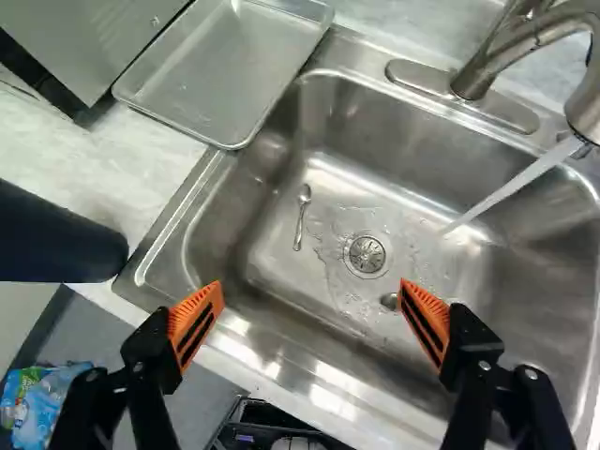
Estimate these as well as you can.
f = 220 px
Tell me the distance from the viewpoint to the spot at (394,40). 38.9 centimeters
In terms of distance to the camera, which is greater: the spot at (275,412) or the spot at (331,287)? the spot at (275,412)
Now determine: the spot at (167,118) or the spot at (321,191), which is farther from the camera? the spot at (321,191)
